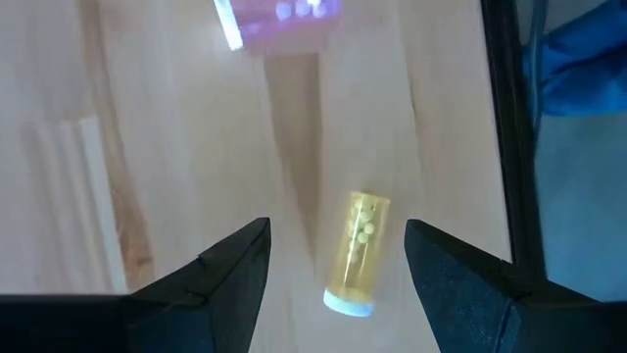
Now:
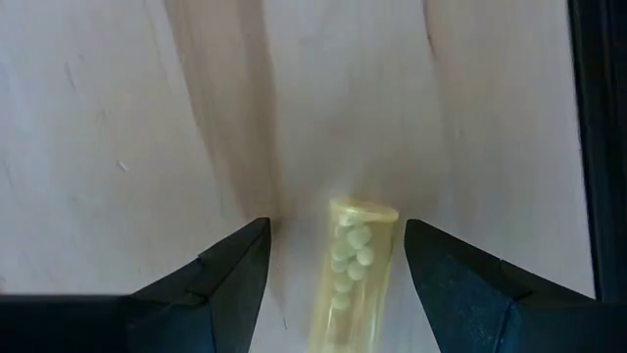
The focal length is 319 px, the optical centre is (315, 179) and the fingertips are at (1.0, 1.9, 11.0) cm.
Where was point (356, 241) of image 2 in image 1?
[364, 218]
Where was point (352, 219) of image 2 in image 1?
[362, 202]
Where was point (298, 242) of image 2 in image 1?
[328, 215]
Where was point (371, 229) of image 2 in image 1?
[373, 212]
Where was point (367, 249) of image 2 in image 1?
[370, 224]
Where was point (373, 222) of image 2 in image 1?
[375, 205]
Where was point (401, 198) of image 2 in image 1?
[393, 192]
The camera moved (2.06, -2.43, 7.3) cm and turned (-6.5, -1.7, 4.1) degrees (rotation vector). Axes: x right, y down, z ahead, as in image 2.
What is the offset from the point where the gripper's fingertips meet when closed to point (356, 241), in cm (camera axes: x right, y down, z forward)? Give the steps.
Match in image 1: (364, 218)
Lens distortion: small
With the camera's turn undone = (364, 218) rotated by (6.5, 1.7, -4.1) degrees = (375, 178)
Disparity in y = 178 − 241 = -63 px
Pixels from centre = 178 − 179 = -1 px
Depth = (focal length × move down − pixels from centre × move ahead) ÷ disparity = (319 × (-2.43) − (-1) × 7.3) ÷ (-63) = (-775.17 − (-7.3)) ÷ (-63) = -767.87 ÷ (-63) = 12.2 cm
Right of the camera = (x − centre x) × depth ÷ focal length = (356 − 315) × 12.2 ÷ 319 = 1.6 cm
Down from the camera = (y − centre y) × depth ÷ focal length = (241 − 179) × 12.2 ÷ 319 = 2.4 cm
From the fingertips = (right, down, depth) − fingertips = (1.6, 2.4, 12.2) − (1.0, 1.9, 11.0) = (0.6, 0.5, 1.2) cm
Would closing now pinch that exact spot? maybe
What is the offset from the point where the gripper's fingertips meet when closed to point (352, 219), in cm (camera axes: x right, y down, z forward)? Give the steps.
Match in image 1: (362, 202)
Lens distortion: small
With the camera's turn undone = (362, 202) rotated by (6.5, 1.7, -4.1) degrees = (372, 162)
Disparity in y = 162 − 219 = -57 px
Pixels from centre = 162 − 179 = -17 px
Depth = (focal length × move down − pixels from centre × move ahead) ÷ disparity = (319 × (-2.43) − (-17) × 7.3) ÷ (-57) = (-775.17 − (-124.1)) ÷ (-57) = -651.07 ÷ (-57) = 11.4 cm
Right of the camera = (x − centre x) × depth ÷ focal length = (352 − 315) × 11.4 ÷ 319 = 1.3 cm
Down from the camera = (y − centre y) × depth ÷ focal length = (219 − 179) × 11.4 ÷ 319 = 1.4 cm
From the fingertips = (right, down, depth) − fingertips = (1.3, 1.4, 11.4) − (1.0, 1.9, 11.0) = (0.3, -0.5, 0.4) cm
Would closing now pinch that exact spot? maybe
